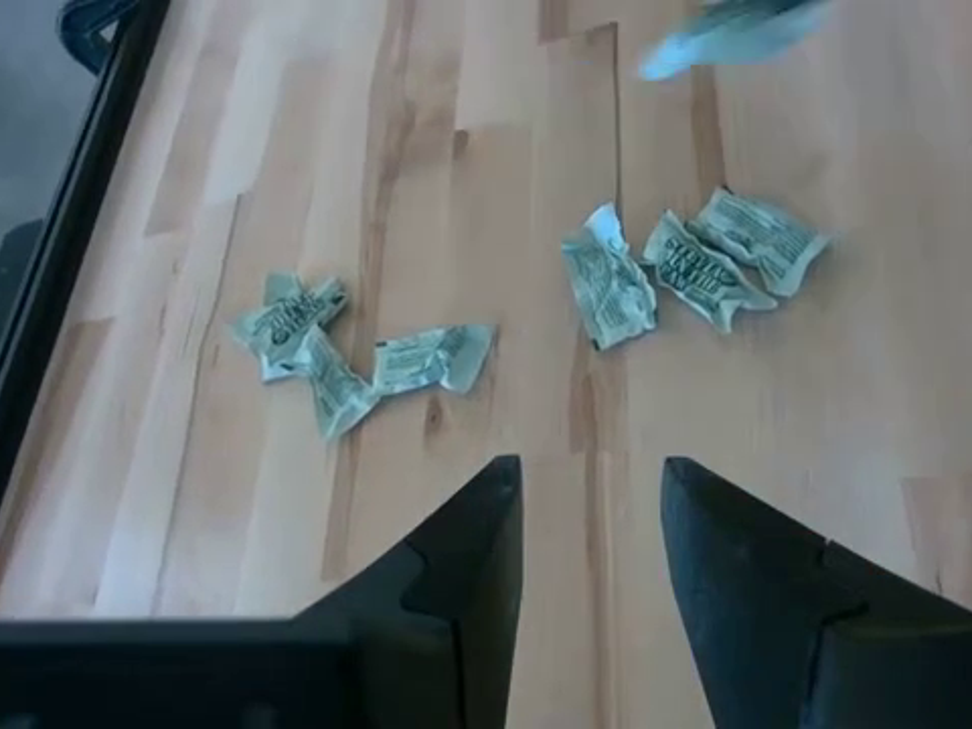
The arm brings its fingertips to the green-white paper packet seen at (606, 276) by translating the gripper 0.7 in right, 0.0 in up and 6.5 in forward.
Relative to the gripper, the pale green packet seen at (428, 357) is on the left.
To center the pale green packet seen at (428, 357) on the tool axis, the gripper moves 2.2 in left and 1.4 in down.
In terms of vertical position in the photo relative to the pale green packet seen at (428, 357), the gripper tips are further down.
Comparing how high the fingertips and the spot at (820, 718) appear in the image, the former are higher.
